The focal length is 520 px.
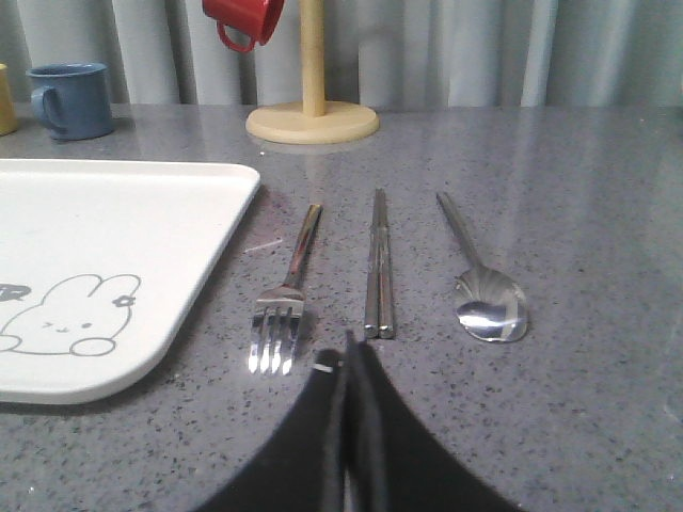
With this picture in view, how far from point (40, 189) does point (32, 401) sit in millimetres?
264

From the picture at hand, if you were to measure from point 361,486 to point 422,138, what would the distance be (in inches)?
19.54

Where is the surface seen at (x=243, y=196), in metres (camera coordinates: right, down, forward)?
(-0.072, -0.036, 0.401)

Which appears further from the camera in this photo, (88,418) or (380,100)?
(380,100)

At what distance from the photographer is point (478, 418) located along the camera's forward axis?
0.677ft

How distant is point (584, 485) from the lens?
0.589 ft

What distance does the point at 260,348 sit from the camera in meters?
0.244

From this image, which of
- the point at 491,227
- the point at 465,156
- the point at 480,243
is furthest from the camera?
the point at 465,156

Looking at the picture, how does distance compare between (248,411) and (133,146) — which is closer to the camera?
(248,411)

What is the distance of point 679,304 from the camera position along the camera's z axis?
0.275 m

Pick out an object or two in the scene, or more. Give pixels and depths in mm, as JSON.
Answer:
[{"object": "fork", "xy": [285, 289], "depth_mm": 275}, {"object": "spoon", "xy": [480, 283], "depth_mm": 293}]

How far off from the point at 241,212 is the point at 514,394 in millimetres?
211

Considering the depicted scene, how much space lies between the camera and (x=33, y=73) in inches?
21.23

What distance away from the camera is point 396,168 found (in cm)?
46.7

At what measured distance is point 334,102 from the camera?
0.649m

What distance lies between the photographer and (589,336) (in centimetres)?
25.2

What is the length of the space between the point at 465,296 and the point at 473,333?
0.033 m

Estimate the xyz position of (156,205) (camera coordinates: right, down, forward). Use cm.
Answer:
(-13.4, -2.8, 38.8)
